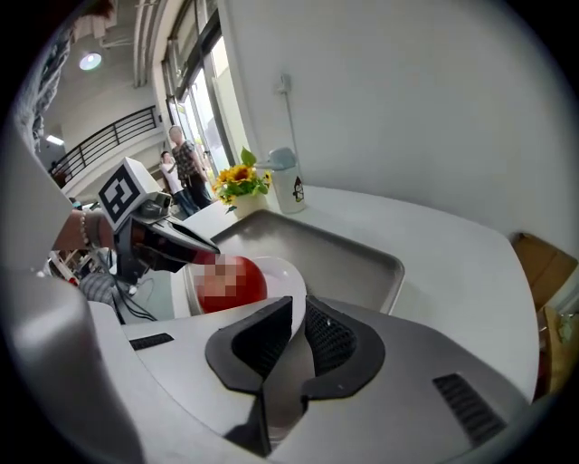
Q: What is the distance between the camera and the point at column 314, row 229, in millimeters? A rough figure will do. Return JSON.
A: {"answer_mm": 274}
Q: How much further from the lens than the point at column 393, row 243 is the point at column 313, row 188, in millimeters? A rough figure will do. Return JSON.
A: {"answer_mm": 321}
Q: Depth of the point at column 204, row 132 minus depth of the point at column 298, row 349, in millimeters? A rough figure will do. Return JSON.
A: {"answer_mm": 1600}
